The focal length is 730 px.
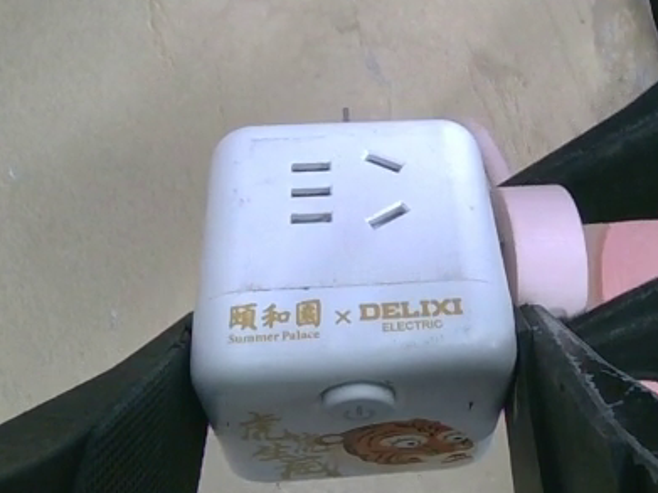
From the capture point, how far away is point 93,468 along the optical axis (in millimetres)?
86

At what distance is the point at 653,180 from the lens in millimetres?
166

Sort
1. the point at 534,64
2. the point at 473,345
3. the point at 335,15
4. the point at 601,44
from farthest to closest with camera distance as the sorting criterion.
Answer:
1. the point at 601,44
2. the point at 534,64
3. the point at 335,15
4. the point at 473,345

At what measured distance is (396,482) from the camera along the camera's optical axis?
0.29m

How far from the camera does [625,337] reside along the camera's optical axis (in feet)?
0.46

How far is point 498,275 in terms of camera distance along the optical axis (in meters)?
0.13

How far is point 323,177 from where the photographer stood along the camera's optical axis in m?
0.14

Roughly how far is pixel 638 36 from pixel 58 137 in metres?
0.31

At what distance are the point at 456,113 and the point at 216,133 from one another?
115 mm

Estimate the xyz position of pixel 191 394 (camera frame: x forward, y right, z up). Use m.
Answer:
(0.128, -0.023, -0.025)

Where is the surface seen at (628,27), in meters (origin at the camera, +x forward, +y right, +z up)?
(0.392, 0.172, 0.126)

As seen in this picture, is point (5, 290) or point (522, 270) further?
point (5, 290)

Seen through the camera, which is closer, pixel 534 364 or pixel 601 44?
pixel 534 364

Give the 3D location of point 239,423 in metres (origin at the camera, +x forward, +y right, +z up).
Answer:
(0.132, -0.015, -0.031)

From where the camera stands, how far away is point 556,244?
0.474 ft

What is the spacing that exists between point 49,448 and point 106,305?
18.2 centimetres

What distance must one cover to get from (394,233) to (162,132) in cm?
16.6

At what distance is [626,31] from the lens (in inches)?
15.38

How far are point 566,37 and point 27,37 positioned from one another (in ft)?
0.85

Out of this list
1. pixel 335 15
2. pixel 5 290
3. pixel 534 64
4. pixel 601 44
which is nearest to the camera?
pixel 5 290

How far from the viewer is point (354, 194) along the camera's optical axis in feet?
0.45

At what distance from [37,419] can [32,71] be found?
0.642 ft

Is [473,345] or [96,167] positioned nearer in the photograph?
[473,345]
